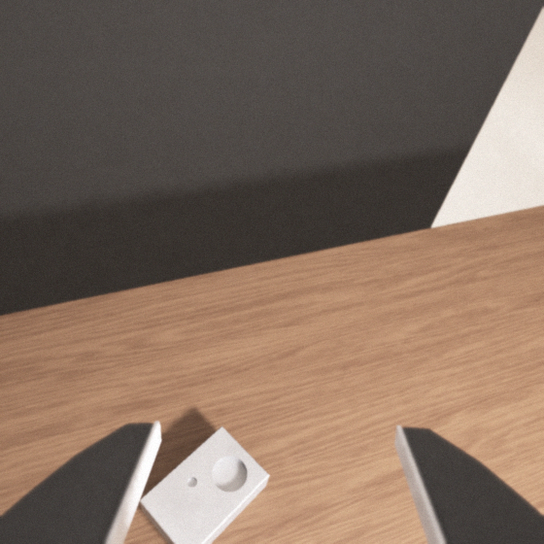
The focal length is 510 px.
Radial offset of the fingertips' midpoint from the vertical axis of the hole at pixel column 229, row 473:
5.2cm
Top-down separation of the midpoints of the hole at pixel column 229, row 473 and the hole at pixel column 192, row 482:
2.1cm
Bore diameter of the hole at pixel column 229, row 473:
2.0cm
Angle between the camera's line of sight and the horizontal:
50 deg
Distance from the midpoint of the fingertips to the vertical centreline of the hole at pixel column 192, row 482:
5.3cm
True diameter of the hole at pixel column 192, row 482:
0.6cm
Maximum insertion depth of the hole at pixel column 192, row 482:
0.3cm
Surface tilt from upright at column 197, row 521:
90 deg
